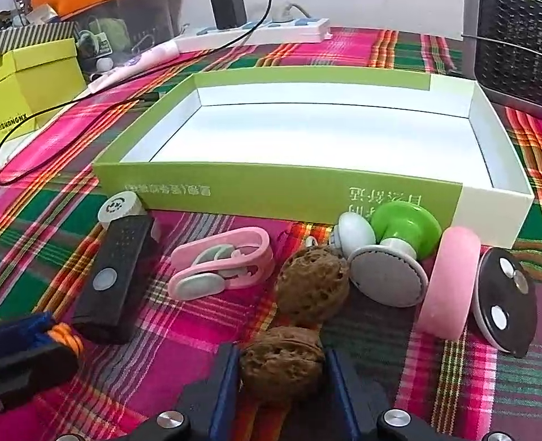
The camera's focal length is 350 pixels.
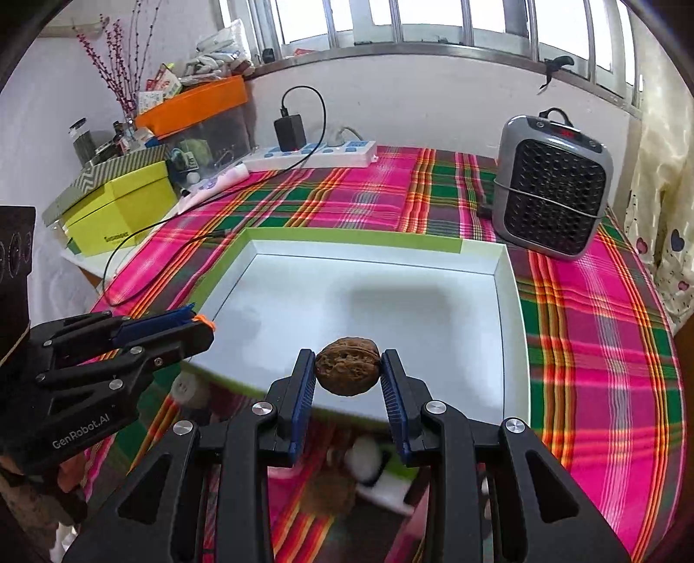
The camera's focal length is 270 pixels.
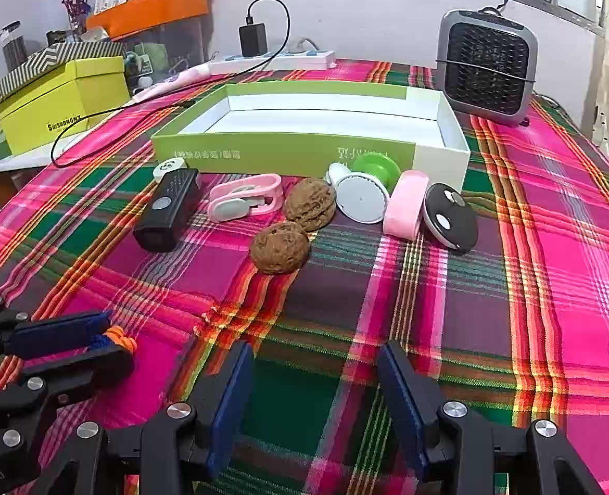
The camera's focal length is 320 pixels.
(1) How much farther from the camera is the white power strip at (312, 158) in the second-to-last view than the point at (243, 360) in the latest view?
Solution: 308 mm.
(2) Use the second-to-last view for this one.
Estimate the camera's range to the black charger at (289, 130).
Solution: ~404 mm.
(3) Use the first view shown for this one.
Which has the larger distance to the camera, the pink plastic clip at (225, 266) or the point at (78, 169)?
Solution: The point at (78, 169).
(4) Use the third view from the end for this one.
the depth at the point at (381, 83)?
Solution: ~254 mm.
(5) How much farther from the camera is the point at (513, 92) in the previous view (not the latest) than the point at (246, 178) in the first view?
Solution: 156 mm.
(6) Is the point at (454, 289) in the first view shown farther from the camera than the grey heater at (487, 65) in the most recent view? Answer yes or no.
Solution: No.
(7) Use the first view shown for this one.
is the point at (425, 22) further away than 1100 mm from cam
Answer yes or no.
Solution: No.
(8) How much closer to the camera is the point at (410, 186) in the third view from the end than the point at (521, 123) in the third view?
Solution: 170 mm.
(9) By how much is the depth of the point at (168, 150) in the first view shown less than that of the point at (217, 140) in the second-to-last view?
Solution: 231 mm.
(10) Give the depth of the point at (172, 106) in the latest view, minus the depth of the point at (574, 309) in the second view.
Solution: 235 mm.
